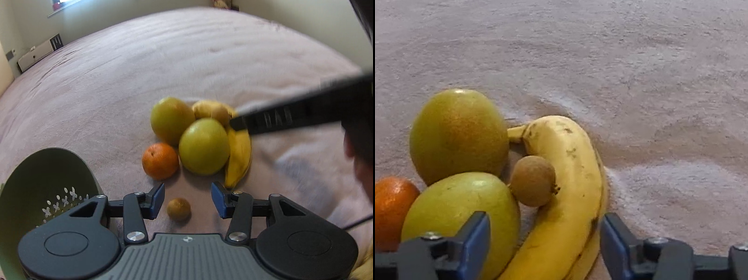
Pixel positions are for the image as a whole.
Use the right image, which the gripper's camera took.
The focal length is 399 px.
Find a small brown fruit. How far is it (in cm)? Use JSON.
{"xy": [533, 174], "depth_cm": 20.0}
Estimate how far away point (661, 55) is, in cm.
30.7
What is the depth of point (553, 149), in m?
0.231
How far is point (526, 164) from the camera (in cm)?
20.3
